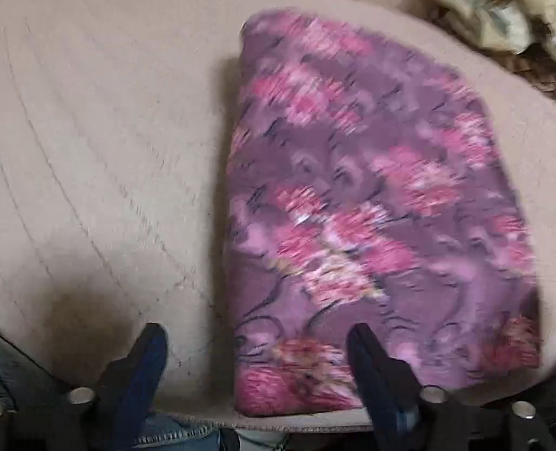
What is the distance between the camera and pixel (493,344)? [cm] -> about 16.6 cm
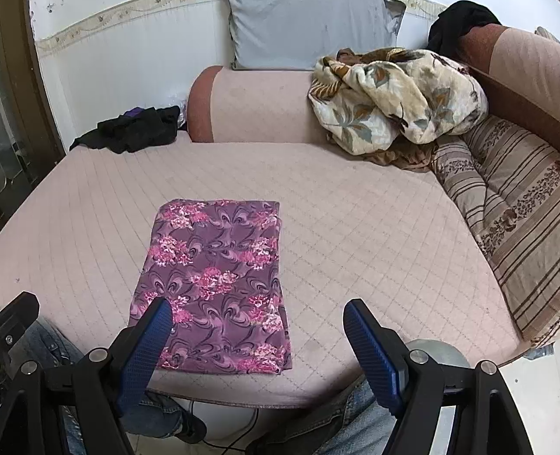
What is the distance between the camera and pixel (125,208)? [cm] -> about 54.2 cm
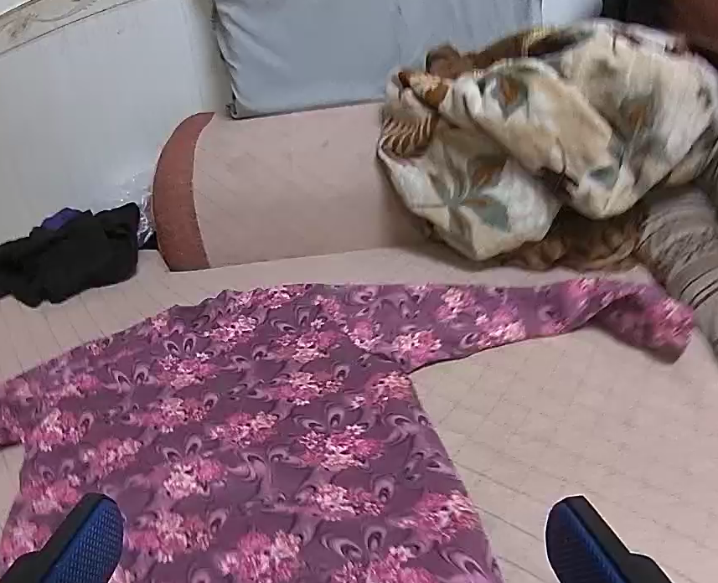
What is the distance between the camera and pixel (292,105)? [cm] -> about 89.4 cm
